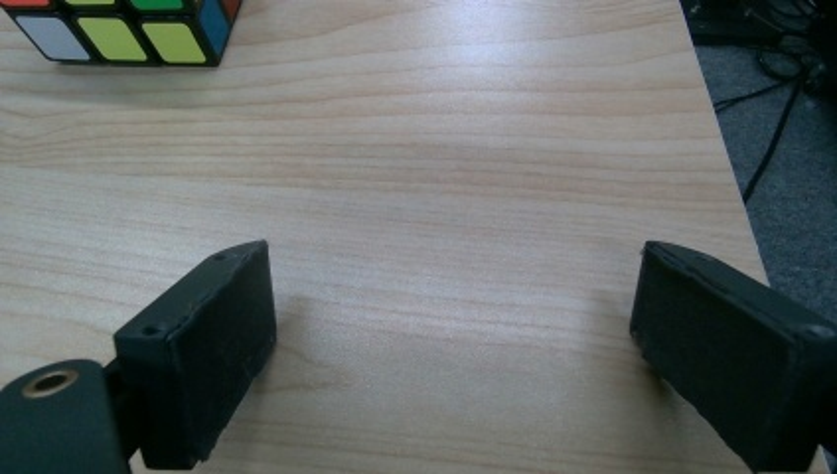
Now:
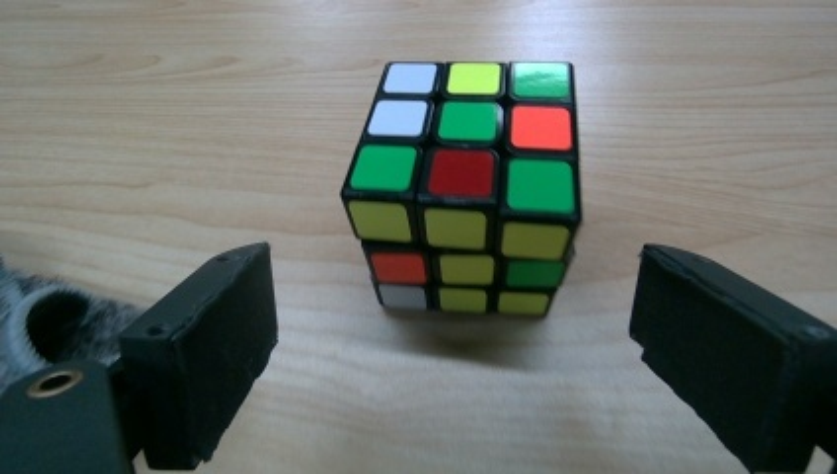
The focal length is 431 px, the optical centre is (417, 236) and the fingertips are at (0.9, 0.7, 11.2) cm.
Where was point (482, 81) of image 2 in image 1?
out of view
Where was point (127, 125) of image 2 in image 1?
out of view
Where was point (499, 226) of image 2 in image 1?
out of view
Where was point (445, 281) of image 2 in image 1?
[71, 4]
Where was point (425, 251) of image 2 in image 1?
out of view
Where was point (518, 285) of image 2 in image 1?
[145, 8]
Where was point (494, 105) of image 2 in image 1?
out of view
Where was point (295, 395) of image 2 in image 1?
out of view
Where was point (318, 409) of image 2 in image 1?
out of view
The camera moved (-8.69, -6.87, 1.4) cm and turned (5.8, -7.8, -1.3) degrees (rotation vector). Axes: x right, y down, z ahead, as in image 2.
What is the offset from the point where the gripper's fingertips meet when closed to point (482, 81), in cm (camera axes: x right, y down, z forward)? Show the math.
Match in image 1: out of view, so can't triangulate
Estimated depth ≈ 12.6 cm
Right of the camera = (x - centre x) × depth / focal length = (482 - 417) × 12.6 / 431 = 1.9 cm
Down from the camera = (y - centre y) × depth / focal length = (81 - 236) × 12.6 / 431 = -4.5 cm
From the fingertips = (right, down, depth) - fingertips = (1.9, -4.5, 12.6) - (0.9, 0.7, 11.2) = (1.0, -5.2, 1.4) cm
Is that point where the fingertips would close? no
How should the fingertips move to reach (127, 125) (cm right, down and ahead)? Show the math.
Match in image 1: out of view, so can't triangulate
Estimated depth ≈ 22.1 cm
Right of the camera ≈ -15.1 cm
Down from the camera ≈ -5.8 cm
From the fingertips = (right, down, depth) - fingertips = (-15.1, -5.8, 22.1) - (0.9, 0.7, 11.2) = (-16.0, -6.5, 10.9) cm
Is that point where the fingertips would close? no
